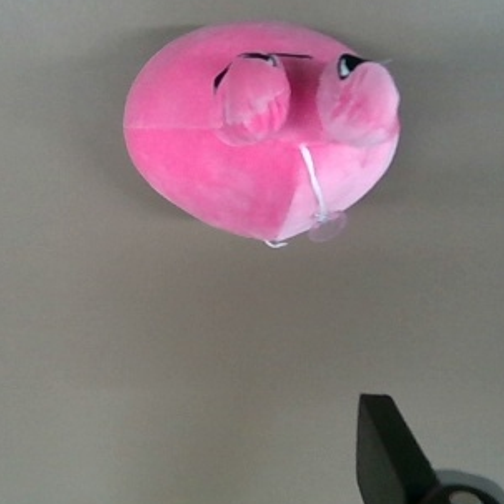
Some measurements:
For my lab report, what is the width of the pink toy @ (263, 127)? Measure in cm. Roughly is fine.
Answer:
17 cm
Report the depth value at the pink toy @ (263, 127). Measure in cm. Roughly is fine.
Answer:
34 cm
